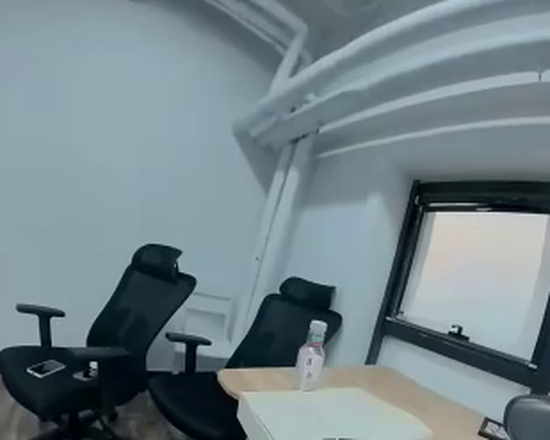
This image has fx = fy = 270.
front-most of the spot at [469, 328], the spot at [383, 146] - The spot at [469, 328].
the spot at [303, 264] camera range - 6 ft.
the spot at [223, 325] z distance from camera - 7 ft.
